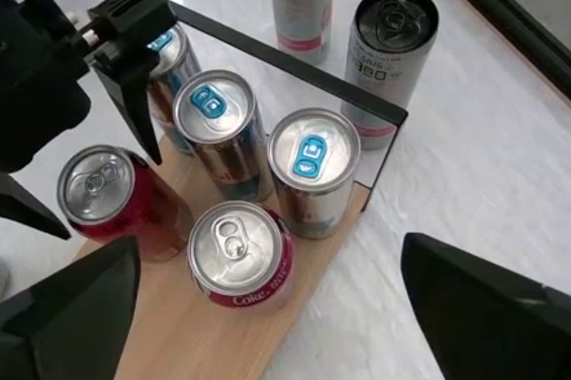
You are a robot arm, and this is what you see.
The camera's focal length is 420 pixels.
After a quarter turn clockwise of the image, which of the red canned beverage located at x=239, y=253 or the black-topped can located at x=394, y=25 lies closer to the right edge?
the black-topped can
In standard pixel coordinates, does the red canned beverage located at x=239, y=253 have a larger x-coordinate than the black-topped can located at x=394, y=25?
no
If an outpainting tool extended the scene outward past the red canned beverage located at x=239, y=253, away from the black-topped can located at x=394, y=25, which border would grow, left or right?
left
